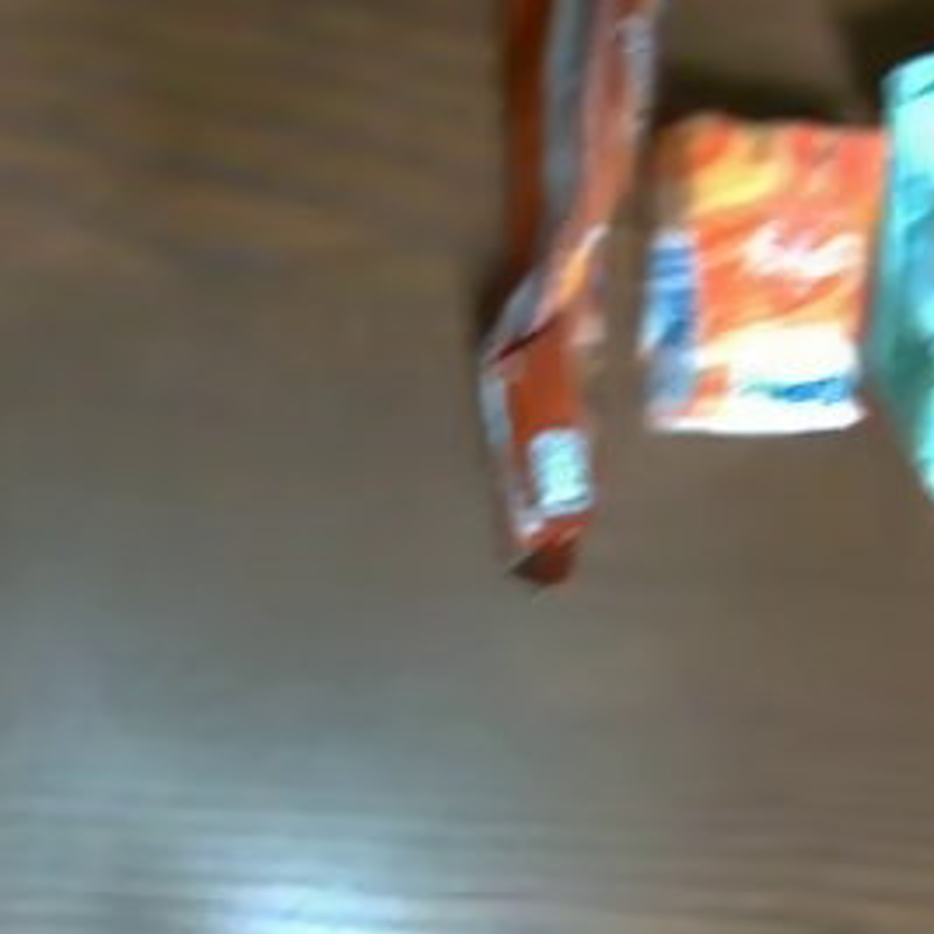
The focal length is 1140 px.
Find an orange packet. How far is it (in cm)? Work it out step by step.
Location: (771, 187)
Endpoints: (750, 433), (776, 122)
Apparent span = sqrt((776 - 750)**2 + (433 - 122)**2) = 312 px
Real span ~ 7.2 cm
Distance = focal length * real span / apparent span = 1140 * 7.2 / 312 = 26.3 cm
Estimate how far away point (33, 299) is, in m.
0.273
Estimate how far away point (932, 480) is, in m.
0.293
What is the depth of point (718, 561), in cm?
31.8
